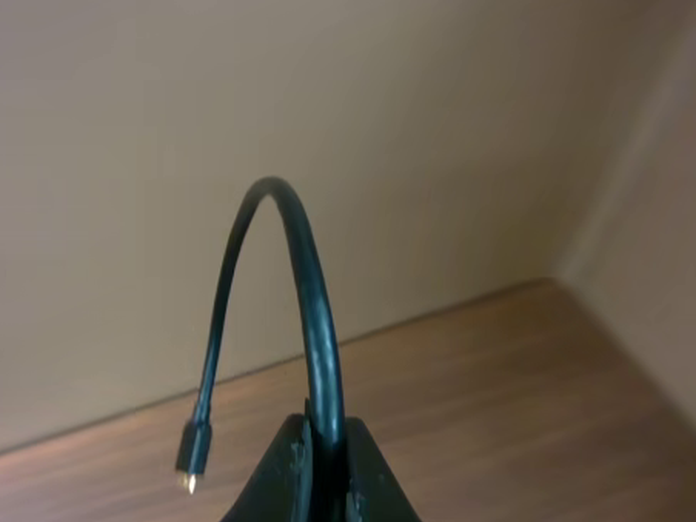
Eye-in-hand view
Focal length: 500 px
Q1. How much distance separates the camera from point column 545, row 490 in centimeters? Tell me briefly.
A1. Close to 50.6 cm.

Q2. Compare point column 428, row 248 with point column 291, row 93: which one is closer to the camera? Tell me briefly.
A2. Point column 291, row 93 is in front.

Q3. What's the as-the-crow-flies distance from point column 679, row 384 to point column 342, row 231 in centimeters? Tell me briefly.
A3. Estimated: 41.4 cm.

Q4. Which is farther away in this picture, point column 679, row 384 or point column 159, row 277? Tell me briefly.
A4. Probably point column 679, row 384.

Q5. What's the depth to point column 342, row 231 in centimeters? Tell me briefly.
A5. I'd estimate 47.6 cm.

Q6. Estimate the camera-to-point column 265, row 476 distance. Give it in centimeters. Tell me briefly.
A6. About 6.7 cm.

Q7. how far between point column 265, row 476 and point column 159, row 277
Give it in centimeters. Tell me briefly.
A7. ~39.2 cm

